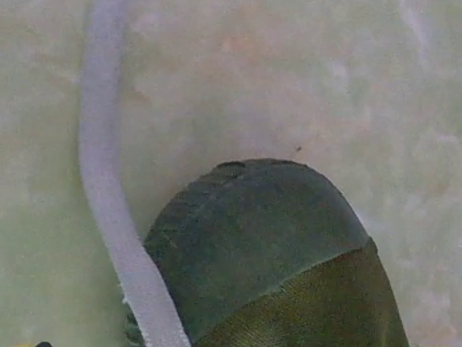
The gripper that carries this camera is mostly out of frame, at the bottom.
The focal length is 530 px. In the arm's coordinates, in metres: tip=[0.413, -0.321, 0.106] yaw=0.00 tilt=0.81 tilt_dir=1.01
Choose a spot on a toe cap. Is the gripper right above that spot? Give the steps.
Toe cap: at (255, 243)
Going straight down, the gripper lands at: (129, 310)
Error right in the image ≈ 0.036 m
Error up in the image ≈ 0.019 m
Image right, in the arm's axes = (cos(yaw), sin(yaw)) = (cos(0.00), sin(0.00)) = (1.000, 0.000)
Image up, in the arm's axes = (-sin(yaw), cos(yaw)) = (0.000, 1.000)
Move = error right × image right + error up × image up = 0.036 × (1.000, 0.000) + 0.019 × (0.000, 1.000) = (0.036, 0.019) m
New position = tip + move = (0.413, -0.321) + (0.036, 0.019) = (0.449, -0.302) m
Distance to move = √(0.036² + 0.019²) = 0.041 m
Lined up (within 0.02 m)? 0.041 ≥ 0.02, so no
